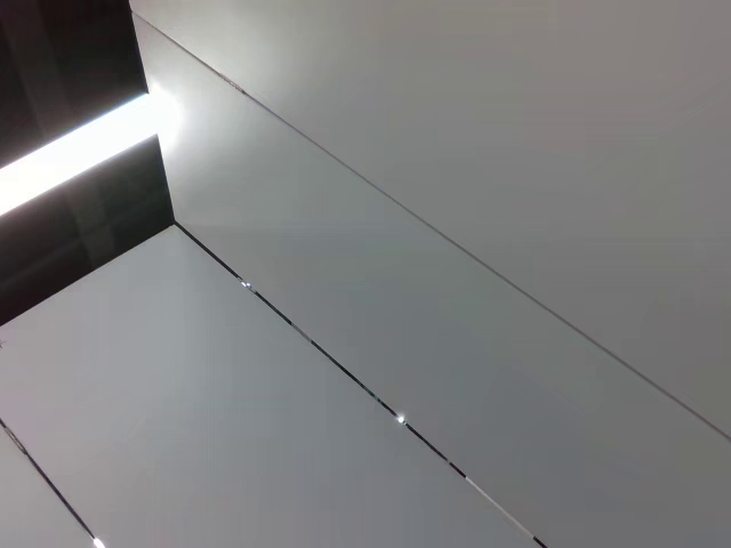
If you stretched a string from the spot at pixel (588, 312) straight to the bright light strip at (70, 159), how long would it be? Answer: roughly 150.1 cm
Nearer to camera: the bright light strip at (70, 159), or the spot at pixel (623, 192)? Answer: the spot at pixel (623, 192)
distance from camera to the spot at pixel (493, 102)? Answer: roughly 54.6 cm
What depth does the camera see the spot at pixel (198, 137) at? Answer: roughly 97.2 cm
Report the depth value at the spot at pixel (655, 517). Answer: roughly 69.4 cm
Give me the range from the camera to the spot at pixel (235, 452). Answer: roughly 95.0 cm
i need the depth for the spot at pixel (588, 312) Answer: roughly 60.2 cm
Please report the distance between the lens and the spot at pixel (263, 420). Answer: roughly 97.9 cm
